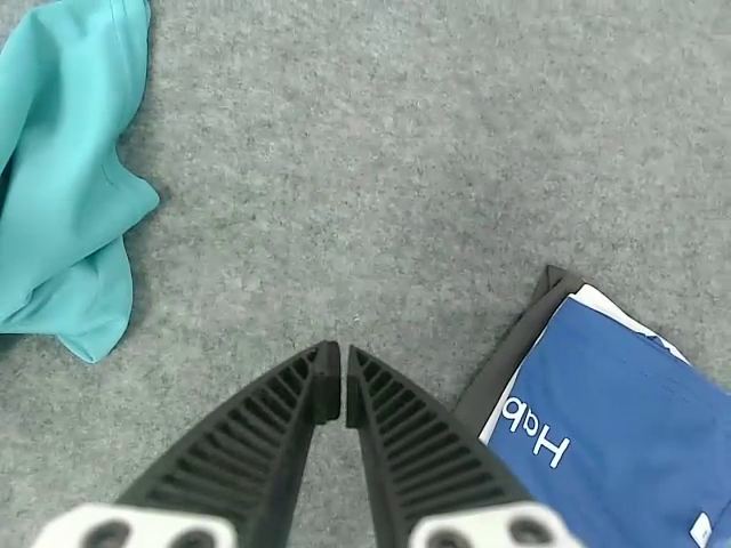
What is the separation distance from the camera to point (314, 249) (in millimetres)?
321

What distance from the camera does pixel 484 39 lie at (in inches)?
14.43

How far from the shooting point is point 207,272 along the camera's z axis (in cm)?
30.4

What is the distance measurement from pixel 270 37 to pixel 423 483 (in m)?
0.313

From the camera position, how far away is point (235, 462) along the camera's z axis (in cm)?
8.8

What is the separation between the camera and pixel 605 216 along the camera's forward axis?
0.378 m

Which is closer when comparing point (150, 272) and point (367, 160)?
point (150, 272)

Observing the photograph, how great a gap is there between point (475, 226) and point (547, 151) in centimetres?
8.1

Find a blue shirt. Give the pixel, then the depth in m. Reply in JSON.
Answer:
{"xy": [617, 417], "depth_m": 0.302}

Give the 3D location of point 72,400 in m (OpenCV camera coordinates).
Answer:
(-0.165, 0.068, 0.281)

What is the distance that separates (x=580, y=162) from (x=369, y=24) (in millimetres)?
179

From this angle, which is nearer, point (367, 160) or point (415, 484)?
point (415, 484)

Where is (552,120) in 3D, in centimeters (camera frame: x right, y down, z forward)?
(12.7, -11.2, 37.5)

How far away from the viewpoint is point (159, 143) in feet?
1.001

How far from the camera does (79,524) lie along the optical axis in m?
0.070

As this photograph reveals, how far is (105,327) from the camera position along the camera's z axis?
28.0 centimetres

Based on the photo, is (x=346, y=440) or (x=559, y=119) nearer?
(x=346, y=440)

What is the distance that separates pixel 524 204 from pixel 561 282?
61 mm
